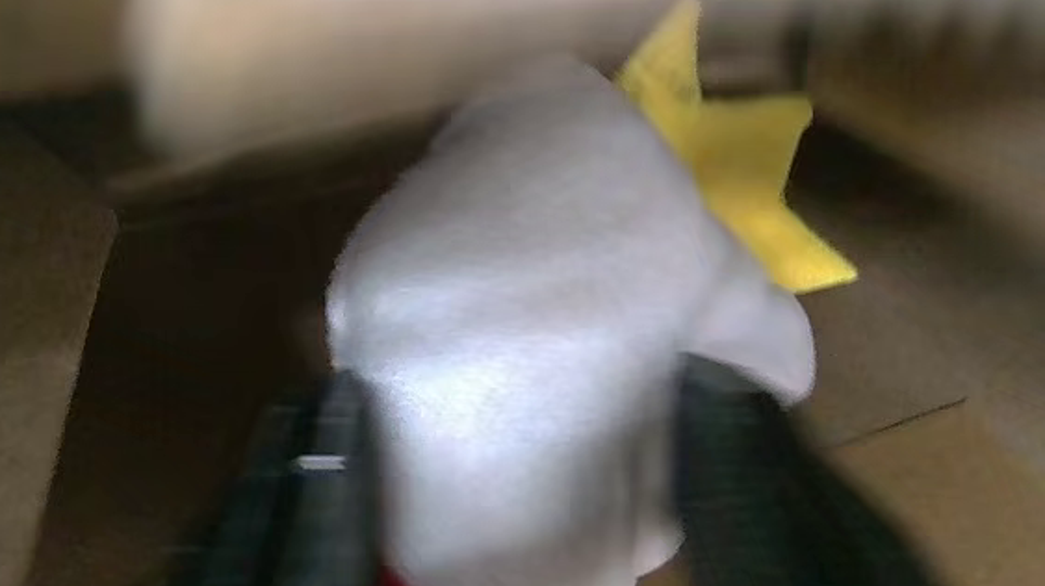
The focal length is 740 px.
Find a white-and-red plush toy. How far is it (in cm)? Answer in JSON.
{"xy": [526, 412], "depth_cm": 8.7}
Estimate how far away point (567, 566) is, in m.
0.088
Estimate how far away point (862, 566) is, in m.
0.065
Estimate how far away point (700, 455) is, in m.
0.086
